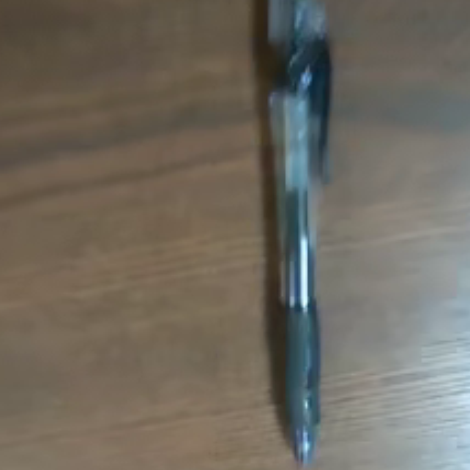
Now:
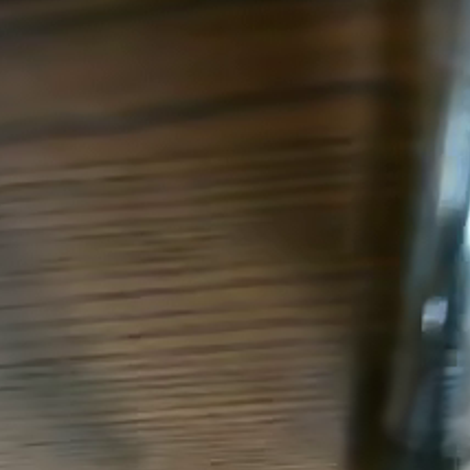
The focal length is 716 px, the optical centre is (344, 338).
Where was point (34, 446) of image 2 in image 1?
[108, 343]
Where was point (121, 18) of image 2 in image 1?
[159, 129]
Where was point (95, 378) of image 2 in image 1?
[142, 297]
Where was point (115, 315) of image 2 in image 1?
[152, 260]
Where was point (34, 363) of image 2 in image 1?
[113, 291]
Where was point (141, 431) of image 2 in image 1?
[163, 328]
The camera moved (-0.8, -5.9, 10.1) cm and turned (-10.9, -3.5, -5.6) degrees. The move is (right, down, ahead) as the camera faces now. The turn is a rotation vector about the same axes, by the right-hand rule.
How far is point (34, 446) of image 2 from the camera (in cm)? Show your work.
Match in image 1: (108, 343)
Lens distortion: small
Corrected for the turn = (108, 343) rotated by (10.9, 3.5, 5.6) degrees = (159, 185)
Parallax in y = 185 - 446 = -261 px
Pixels from centre = 185 - 338 = -153 px
Depth = (focal length * move down - pixels from centre * move ahead) / parallax = (716 * (-5.9) - (-153) * 10.1) / (-261) = (-4224.4 - (-1545.3)) / (-261) = -2679.1 / (-261) = 10.3 cm
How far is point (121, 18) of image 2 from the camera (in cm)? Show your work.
Match in image 1: (159, 129)
Lens distortion: small
Corrected for the turn = (159, 129) rotated by (10.9, 3.5, 5.6) degrees = (222, -42)
Parallax in x = 222 - 121 = 101 px
Pixels from centre = 222 - 344 = -122 px
Depth = (focal length * move right - pixels from centre * move ahead) / parallax = (716 * (-0.8) - (-122) * 10.1) / 101 = (-572.8 - (-1232.2)) / 101 = 659.4 / 101 = 6.5 cm
